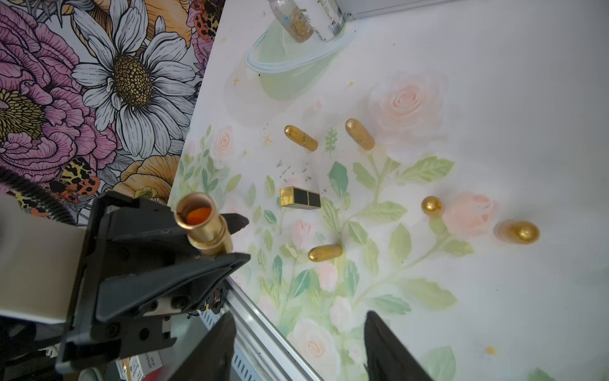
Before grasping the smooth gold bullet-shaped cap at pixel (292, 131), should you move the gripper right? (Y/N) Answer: N
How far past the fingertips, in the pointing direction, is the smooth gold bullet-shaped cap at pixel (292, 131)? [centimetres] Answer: 25 cm
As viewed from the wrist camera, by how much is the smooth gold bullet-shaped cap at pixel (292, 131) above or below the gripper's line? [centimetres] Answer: Up by 3 cm
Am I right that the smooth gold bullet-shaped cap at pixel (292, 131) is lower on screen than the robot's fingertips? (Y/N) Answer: N
